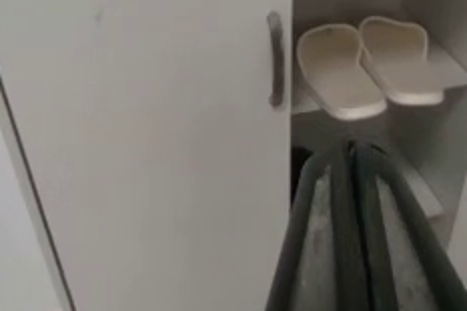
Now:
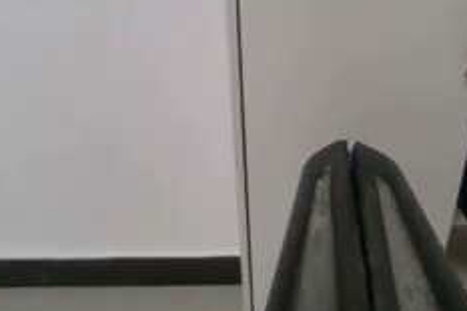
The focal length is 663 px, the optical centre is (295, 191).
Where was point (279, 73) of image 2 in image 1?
[62, 132]
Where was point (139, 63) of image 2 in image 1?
out of view
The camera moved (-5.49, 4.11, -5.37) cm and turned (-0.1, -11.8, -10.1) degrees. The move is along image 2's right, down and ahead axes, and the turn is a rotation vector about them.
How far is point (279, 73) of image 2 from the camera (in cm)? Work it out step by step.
In image 1: (62, 132)
Lens distortion: small
With the camera's turn undone = (62, 132) rotated by (0.1, 11.8, 10.1) degrees = (219, 107)
Shift in x = 219 - 279 = -60 px
Pixels from centre = 219 - 295 = -76 px
Depth = (focal length * move right - pixels from centre * move ahead) / shift = (663 * (-5.49) - (-76) * (-5.37)) / (-60) = (-3639.87 - 408.12) / (-60) = -4047.99 / (-60) = 67.5 cm
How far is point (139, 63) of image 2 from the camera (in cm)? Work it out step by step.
In image 1: out of view, so can't triangulate
Depth ≈ 99.8 cm
